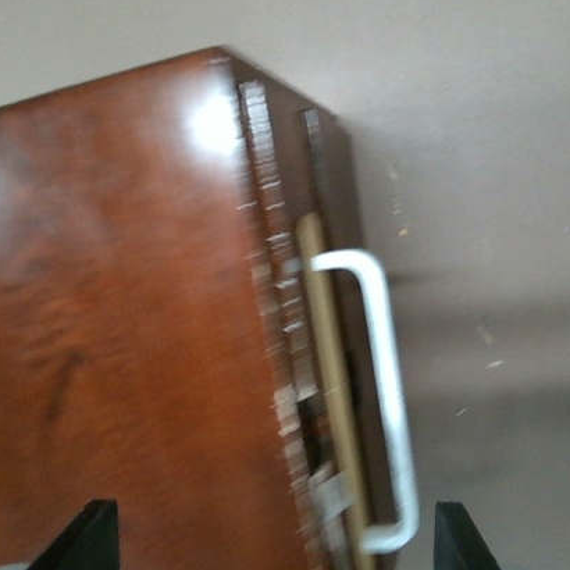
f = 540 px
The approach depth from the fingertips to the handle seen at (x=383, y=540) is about 4.7 in.
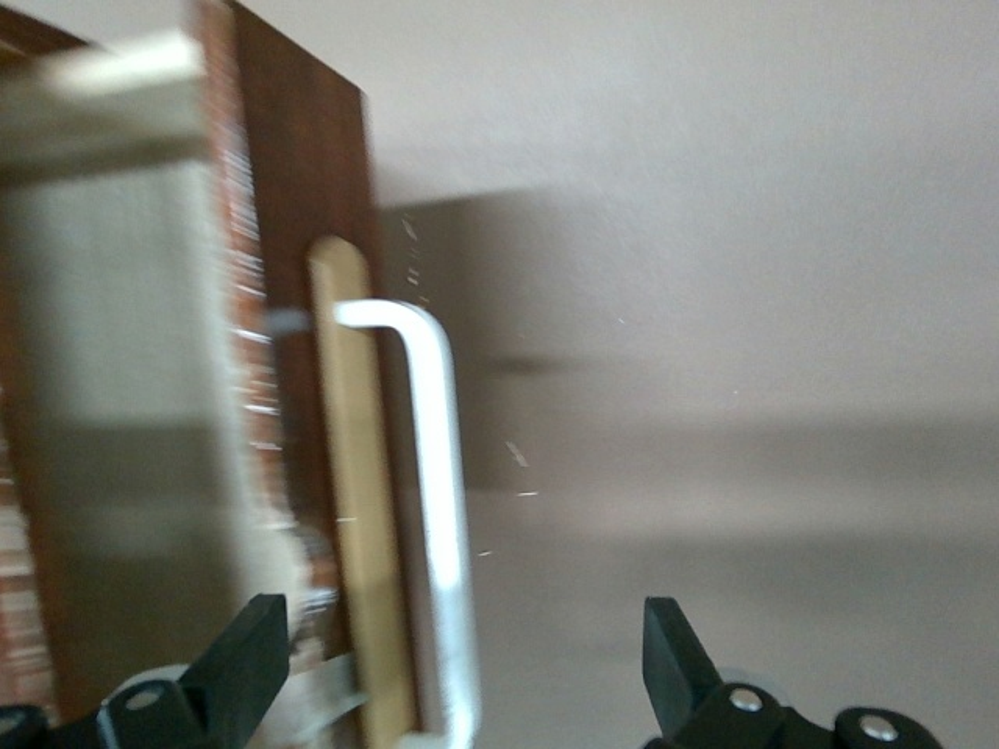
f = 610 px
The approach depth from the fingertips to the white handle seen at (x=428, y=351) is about 1.4 in.
